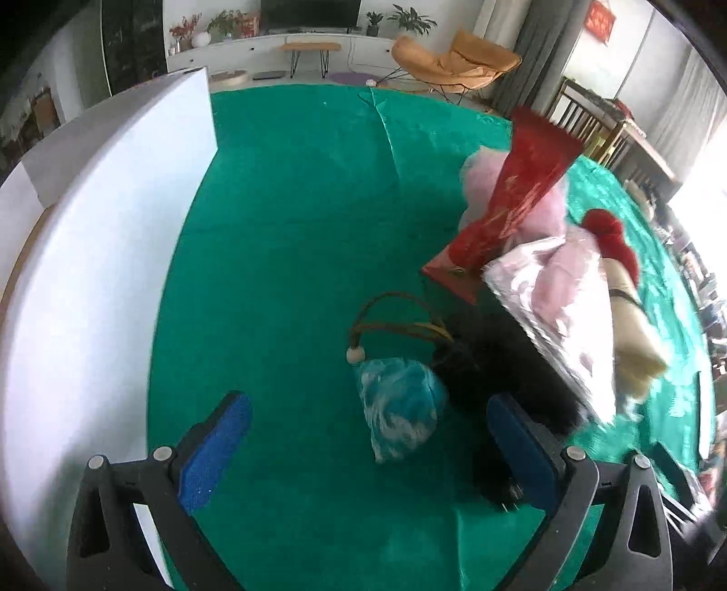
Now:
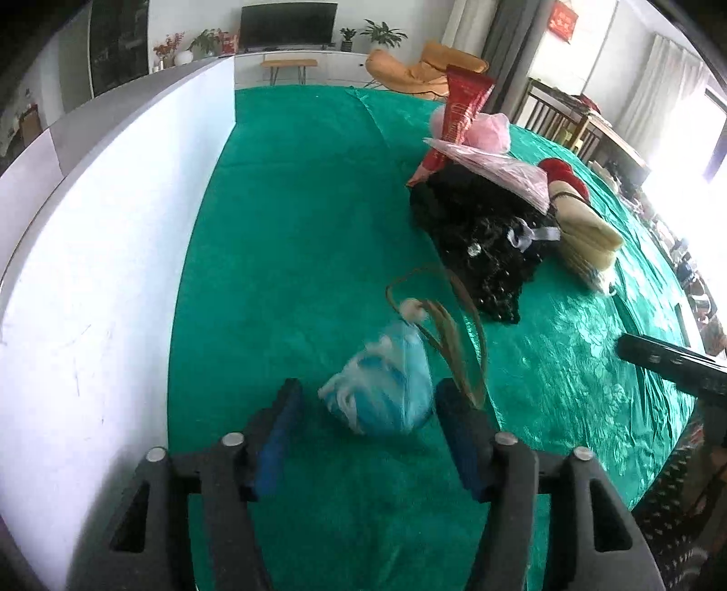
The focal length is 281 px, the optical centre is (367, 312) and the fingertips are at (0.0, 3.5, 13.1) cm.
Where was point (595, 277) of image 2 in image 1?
[625, 400]
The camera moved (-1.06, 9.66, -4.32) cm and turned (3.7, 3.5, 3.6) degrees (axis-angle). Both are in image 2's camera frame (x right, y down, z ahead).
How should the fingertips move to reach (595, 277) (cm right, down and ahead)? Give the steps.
In image 1: (625, 400)
Lens distortion: too large to triangulate
Estimated depth ≈ 18.8 cm
Right of the camera ≈ 20.4 cm
Down from the camera ≈ -3.1 cm
Offset = (right, down, depth) − fingertips = (20.4, -3.1, 18.8) − (0.0, 3.5, 13.1) = (20.4, -6.6, 5.7) cm
Would closing now pinch that exact spot? no
